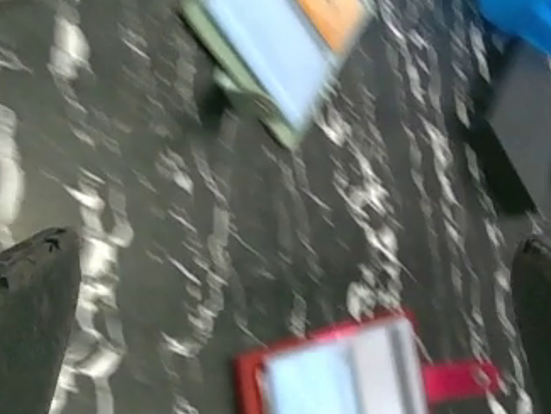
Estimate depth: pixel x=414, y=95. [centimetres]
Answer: 55.2 cm
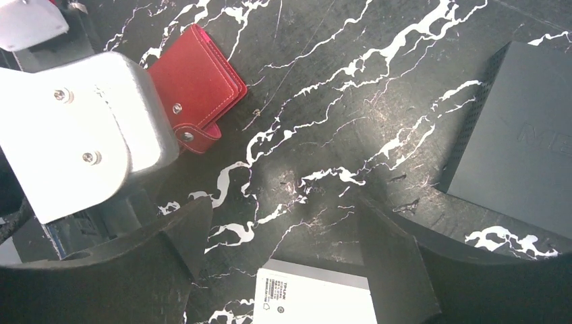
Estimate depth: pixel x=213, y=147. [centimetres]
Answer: 25.5 cm
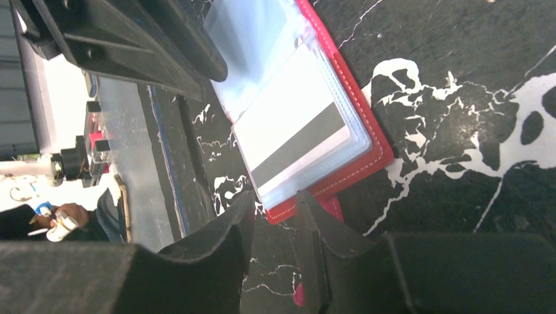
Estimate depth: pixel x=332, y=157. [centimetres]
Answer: 13.9 cm
